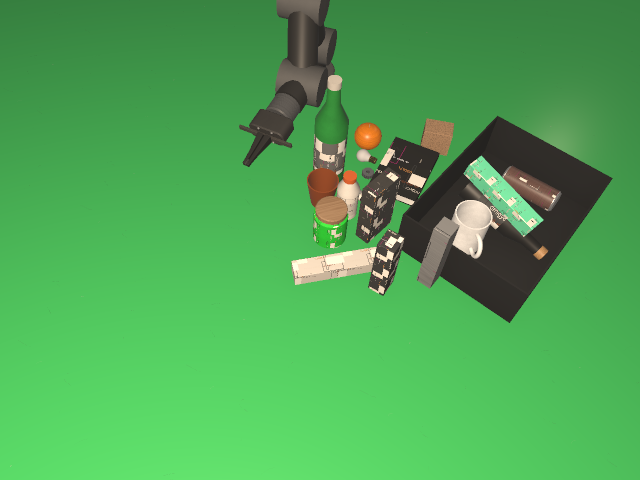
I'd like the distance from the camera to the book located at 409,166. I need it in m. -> The book located at 409,166 sits about 1.45 metres away.
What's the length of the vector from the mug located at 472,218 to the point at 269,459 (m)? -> Approximately 0.69 metres.
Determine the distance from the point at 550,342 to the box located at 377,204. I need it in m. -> Around 0.46 metres, point to point.
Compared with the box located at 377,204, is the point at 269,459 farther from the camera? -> No
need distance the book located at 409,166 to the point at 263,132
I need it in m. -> Straight line: 0.38 metres.
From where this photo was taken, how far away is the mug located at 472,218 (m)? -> That's 1.34 metres.
